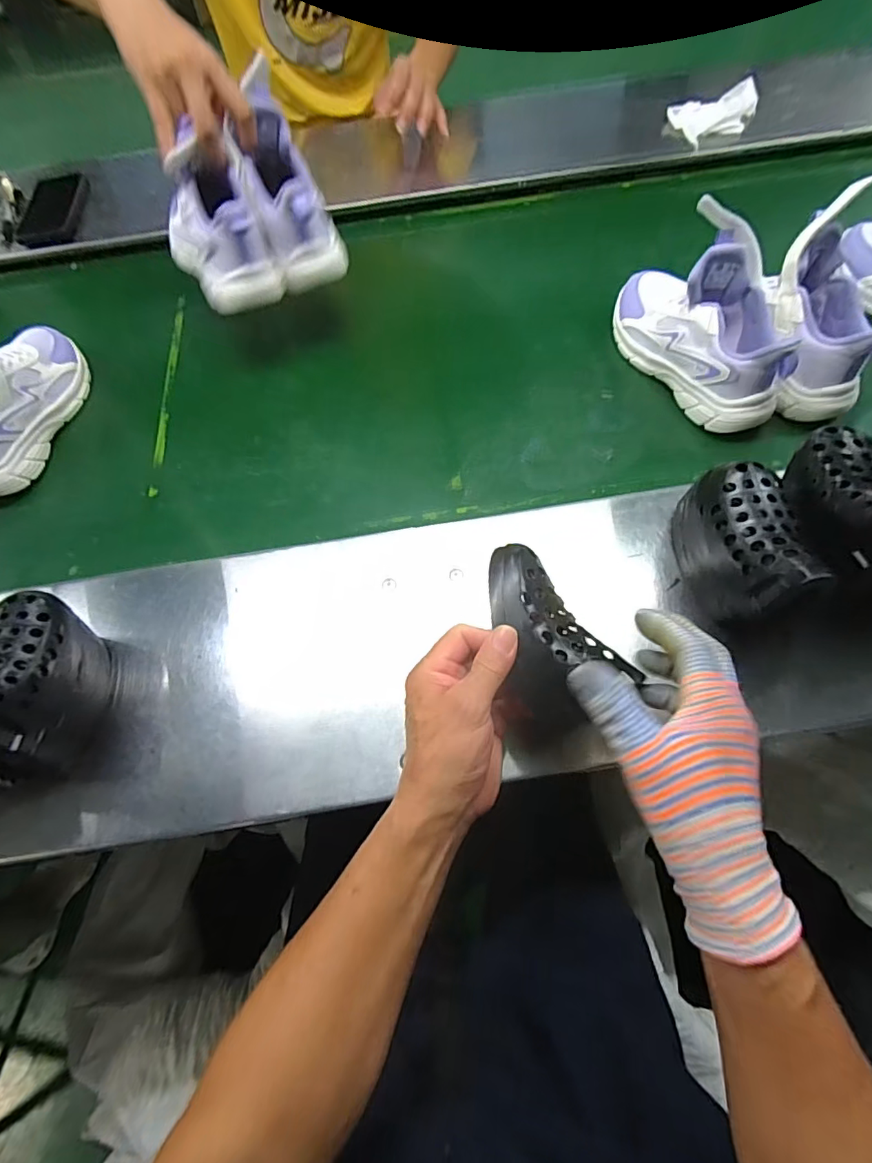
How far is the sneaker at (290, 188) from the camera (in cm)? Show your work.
Edge pixels: (247, 68), (337, 282)
Real size parallel to the image plane ≈ 24.8 cm
Size in the image = √((337 - 247)² + (282 - 68)²) = 232 px
Focal length ≈ 510 px
Distance = focal length · real size / size in the image = 510 · 24.8 / 232 = 54.5 cm
